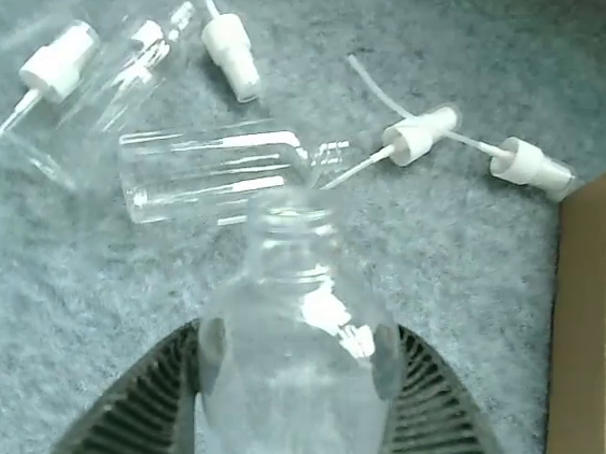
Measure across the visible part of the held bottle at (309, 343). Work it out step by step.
True span ~ 4.6 cm
Edges: (199, 343), (399, 343)
Span in the image = 399 - 199 = 200 px
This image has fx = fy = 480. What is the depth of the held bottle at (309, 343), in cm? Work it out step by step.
Distance = focal length * true span / span in the image = 480 * 4.6 / 200 = 11.0 cm
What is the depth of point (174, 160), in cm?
26.0
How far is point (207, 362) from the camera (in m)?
0.111
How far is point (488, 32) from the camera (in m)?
0.312
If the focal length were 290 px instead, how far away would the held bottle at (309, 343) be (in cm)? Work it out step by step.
Distance = focal length * true span / span in the image = 290 * 4.6 / 200 = 6.7 cm
